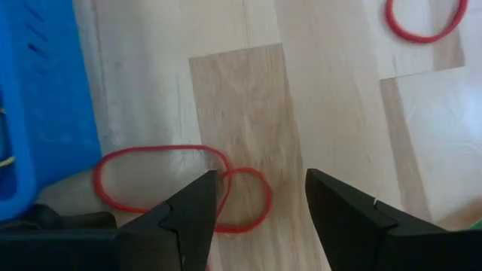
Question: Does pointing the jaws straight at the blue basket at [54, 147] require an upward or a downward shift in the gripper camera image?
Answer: Up

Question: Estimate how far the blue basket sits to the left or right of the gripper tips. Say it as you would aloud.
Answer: Left seven centimetres

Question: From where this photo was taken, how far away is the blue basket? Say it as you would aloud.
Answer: Eight centimetres

